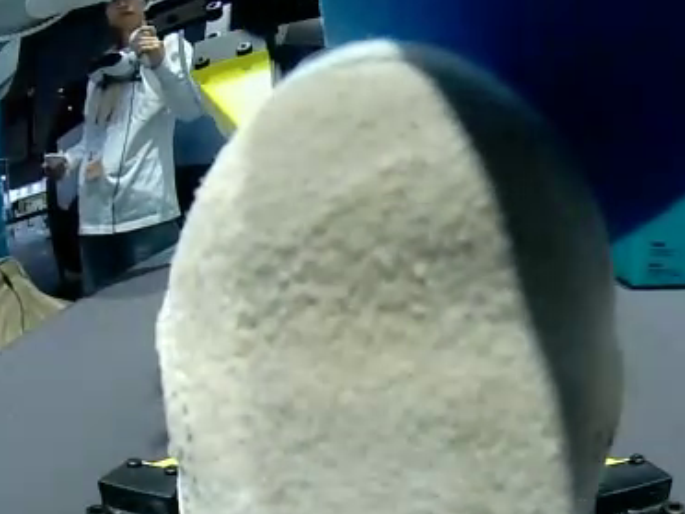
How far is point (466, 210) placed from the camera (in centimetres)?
4.5

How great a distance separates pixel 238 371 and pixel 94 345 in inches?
11.39

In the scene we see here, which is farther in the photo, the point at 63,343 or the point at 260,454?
the point at 63,343

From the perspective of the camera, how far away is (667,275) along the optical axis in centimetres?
31.2

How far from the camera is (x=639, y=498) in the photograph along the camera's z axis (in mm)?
53

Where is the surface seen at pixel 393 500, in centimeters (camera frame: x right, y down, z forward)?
(0.6, 3.0, 4.2)

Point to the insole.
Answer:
(580, 28)

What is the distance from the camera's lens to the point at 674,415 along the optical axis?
133 mm

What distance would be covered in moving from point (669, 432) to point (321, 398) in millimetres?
187

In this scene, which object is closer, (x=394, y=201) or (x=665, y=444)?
(x=394, y=201)

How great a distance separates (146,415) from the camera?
0.584ft

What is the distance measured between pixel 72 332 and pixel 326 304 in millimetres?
354

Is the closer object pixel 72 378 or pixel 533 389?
pixel 533 389

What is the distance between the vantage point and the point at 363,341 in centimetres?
4.6

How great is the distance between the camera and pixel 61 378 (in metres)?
0.214

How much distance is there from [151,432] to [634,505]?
0.197 meters

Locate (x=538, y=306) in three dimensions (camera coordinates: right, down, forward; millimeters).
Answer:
(25, 6, 45)

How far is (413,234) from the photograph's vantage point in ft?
0.149
